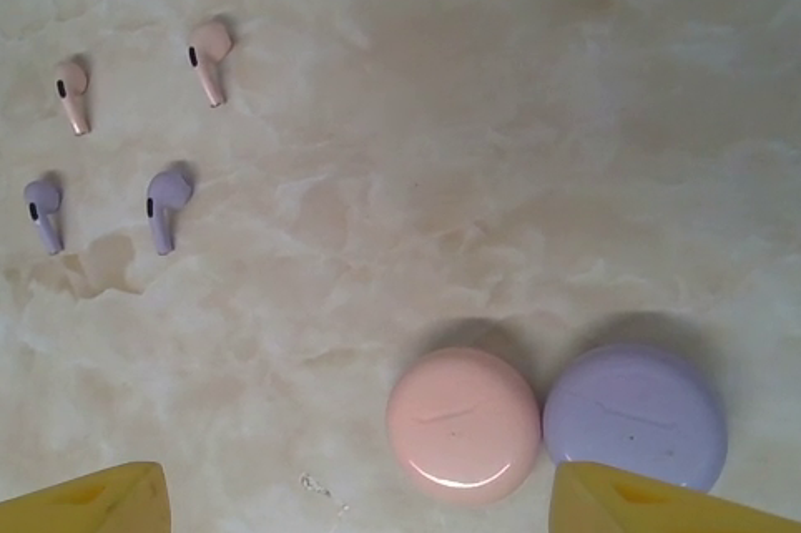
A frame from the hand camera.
<question>If you push the pale earbud at (210, 42) sideways from its right side, as seen from the camera, does it move toward the gripper or away from the gripper?</question>
<answer>away from the gripper</answer>
<question>If a bug swapped left and right in a detector, which object would it wrongly call the right one, the purple disc or the pale earbud at (210, 42)?</question>
<answer>the pale earbud</answer>
<question>From the camera's perspective, should a hand pushing the purple disc sideways away from the gripper start on its right or left side?</question>
<answer>left</answer>
